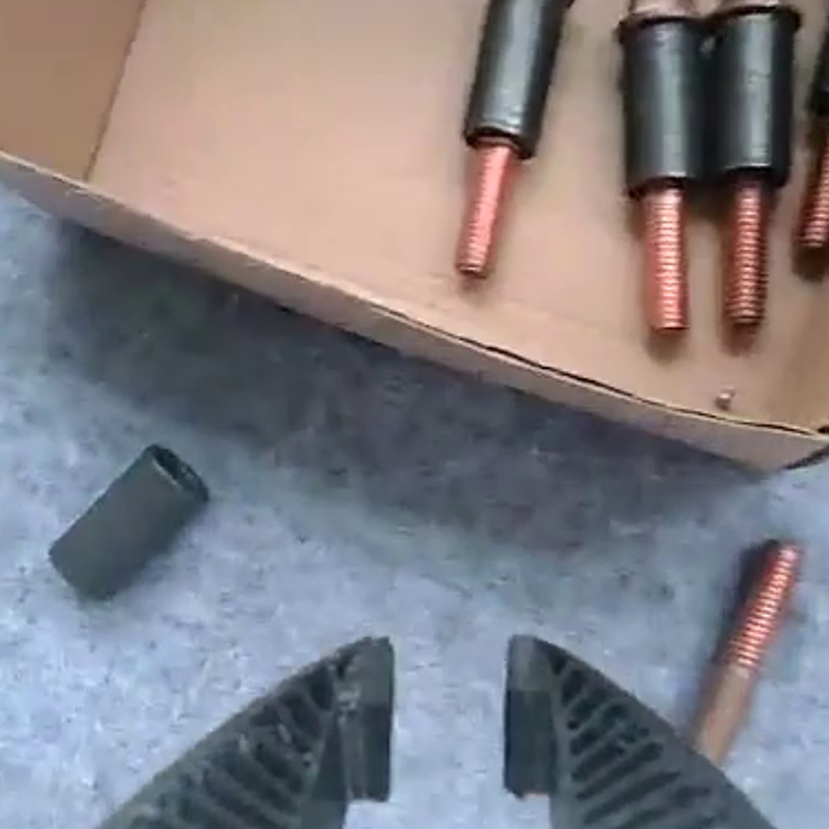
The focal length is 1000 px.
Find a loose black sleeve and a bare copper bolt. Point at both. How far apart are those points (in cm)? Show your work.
Loose black sleeve: pixel (129, 520), depth ≈ 23.0 cm
Bare copper bolt: pixel (754, 626), depth ≈ 21.5 cm
Gap in the image plane ≈ 14.0 cm
Depth gap = 23.0 - 21.5 = 1.5 cm
Straight-line distance = sqrt(gap in the image plane^2 + depth gap^2) = sqrt(14.0^2 + 1.5^2) = 14.1 cm
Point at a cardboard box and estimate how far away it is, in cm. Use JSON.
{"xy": [27, 51], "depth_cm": 21.7}
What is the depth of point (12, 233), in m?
0.253
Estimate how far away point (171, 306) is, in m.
0.248
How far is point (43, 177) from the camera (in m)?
0.186
